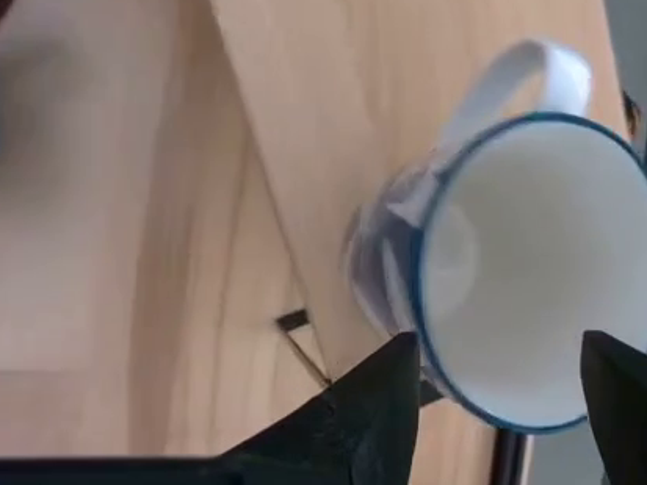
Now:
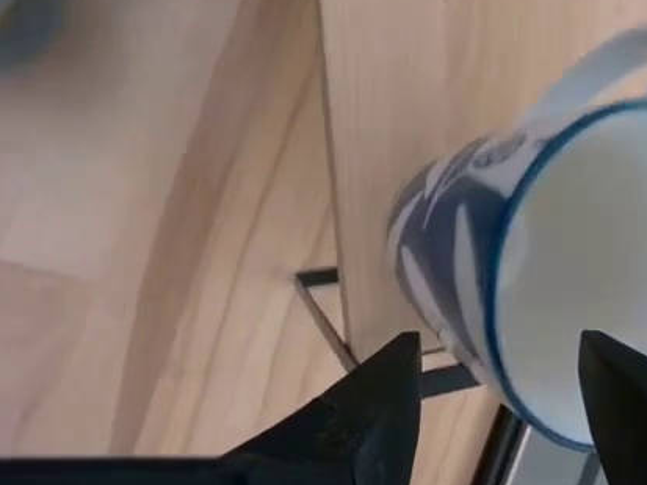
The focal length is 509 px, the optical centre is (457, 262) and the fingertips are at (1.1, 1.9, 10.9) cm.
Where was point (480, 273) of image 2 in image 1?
[411, 300]
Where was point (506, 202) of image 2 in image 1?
[419, 232]
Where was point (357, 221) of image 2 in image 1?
[315, 261]
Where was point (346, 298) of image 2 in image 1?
[319, 336]
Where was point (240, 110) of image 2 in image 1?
[188, 178]
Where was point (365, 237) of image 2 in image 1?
[326, 273]
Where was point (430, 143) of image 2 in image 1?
[366, 177]
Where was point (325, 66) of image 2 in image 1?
[252, 132]
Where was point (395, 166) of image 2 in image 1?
[339, 205]
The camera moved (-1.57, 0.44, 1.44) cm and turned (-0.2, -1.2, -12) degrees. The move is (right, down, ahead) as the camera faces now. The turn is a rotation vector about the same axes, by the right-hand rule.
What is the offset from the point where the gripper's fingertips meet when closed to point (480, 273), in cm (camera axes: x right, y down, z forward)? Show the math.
Same point in image 1: (411, 300)
Lens distortion: small
With the camera's turn undone = (411, 300) rotated by (0.2, 1.2, 12) degrees = (415, 289)
Parallax in x = 415 - 480 = -65 px
Pixels from centre = 415 - 457 = -42 px
Depth = (focal length × move right - pixels from centre × move ahead) / parallax = (509 × (-1.57) - (-42) × 1.44) / (-65) = (-799.13 - (-60.48)) / (-65) = -738.65 / (-65) = 11.4 cm
Right of the camera = (x - centre x) × depth / focal length = (480 - 457) × 11.4 / 509 = 0.5 cm
Down from the camera = (y - centre y) × depth / focal length = (273 - 262) × 11.4 / 509 = 0.2 cm
Offset = (right, down, depth) - fingertips = (0.5, 0.2, 11.4) - (1.1, 1.9, 10.9) = (-0.6, -1.7, 0.5) cm
Would closing now pinch that exact spot? maybe
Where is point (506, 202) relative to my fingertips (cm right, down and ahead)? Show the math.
Same point in image 1: (419, 232)
Lens distortion: small
With the camera's turn undone = (419, 232) rotated by (0.2, 1.2, 12) degrees = (437, 224)
Parallax in x = 437 - 506 = -69 px
Pixels from centre = 437 - 457 = -20 px
Depth = (focal length × move right - pixels from centre × move ahead) / parallax = (509 × (-1.57) - (-20) × 1.44) / (-69) = (-799.13 - (-28.8)) / (-69) = -770.33 / (-69) = 11.2 cm
Right of the camera = (x - centre x) × depth / focal length = (506 - 457) × 11.2 / 509 = 1.1 cm
Down from the camera = (y - centre y) × depth / focal length = (202 - 262) × 11.2 / 509 = -1.3 cm
Offset = (right, down, depth) - fingertips = (1.1, -1.3, 11.2) - (1.1, 1.9, 10.9) = (0.0, -3.2, 0.3) cm
Would closing now pinch that exact spot? no
